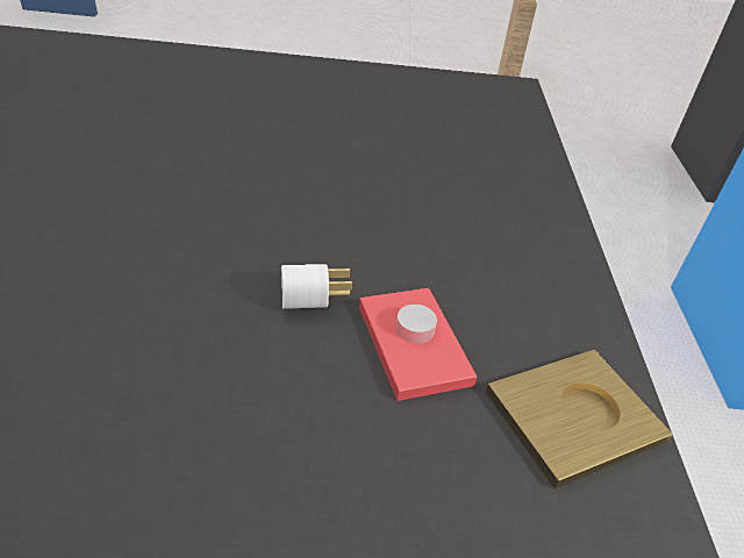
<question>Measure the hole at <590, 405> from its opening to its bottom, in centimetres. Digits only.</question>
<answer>0.6</answer>
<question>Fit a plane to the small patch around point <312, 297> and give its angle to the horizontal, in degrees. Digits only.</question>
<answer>88</answer>
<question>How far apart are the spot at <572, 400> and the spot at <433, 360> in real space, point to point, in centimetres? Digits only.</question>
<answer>8.5</answer>
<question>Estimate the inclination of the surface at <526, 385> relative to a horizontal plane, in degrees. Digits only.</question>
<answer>0</answer>
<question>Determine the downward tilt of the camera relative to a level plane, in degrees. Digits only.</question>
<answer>41</answer>
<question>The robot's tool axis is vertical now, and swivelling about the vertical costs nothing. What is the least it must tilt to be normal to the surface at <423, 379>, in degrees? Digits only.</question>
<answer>1</answer>
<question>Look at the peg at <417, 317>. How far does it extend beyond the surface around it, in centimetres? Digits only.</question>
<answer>1.0</answer>
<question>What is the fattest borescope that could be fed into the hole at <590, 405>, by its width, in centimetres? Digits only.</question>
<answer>3.4</answer>
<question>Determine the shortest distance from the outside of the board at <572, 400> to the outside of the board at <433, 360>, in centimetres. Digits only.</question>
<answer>0.7</answer>
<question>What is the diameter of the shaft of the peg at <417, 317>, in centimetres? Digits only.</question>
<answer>2.5</answer>
